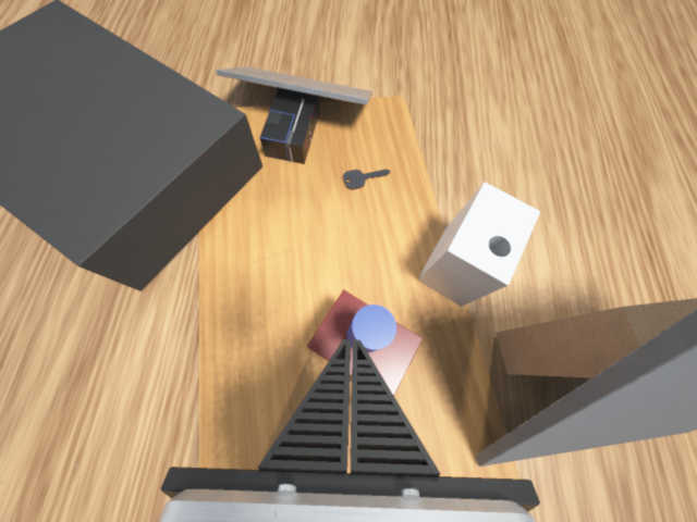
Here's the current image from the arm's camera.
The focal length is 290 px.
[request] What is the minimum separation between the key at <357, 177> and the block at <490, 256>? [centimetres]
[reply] About 8 centimeters
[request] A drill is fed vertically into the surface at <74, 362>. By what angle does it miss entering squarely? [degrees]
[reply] About 0°
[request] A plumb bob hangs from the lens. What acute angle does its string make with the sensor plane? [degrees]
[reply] About 70°
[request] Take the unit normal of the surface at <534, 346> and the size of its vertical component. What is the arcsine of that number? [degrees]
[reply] About 0°
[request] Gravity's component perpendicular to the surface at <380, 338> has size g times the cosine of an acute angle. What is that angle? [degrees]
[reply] About 0°
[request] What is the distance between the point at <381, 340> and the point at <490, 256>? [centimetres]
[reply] About 10 centimeters
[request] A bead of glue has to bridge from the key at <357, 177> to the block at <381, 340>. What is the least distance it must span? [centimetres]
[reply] About 12 centimeters
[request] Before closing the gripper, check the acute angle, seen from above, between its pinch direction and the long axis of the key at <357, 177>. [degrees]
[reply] About 18°
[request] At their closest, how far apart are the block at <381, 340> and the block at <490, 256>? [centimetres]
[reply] About 6 centimeters
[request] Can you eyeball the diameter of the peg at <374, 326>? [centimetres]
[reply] About 2 centimeters
